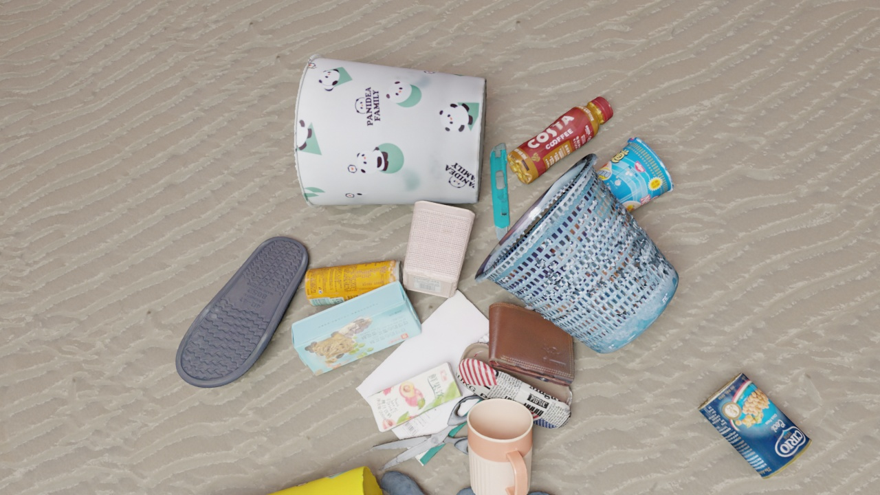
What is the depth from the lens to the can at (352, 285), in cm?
95.3
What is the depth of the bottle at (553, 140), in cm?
97.9
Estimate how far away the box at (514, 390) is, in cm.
84.2
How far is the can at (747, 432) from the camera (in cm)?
79.3
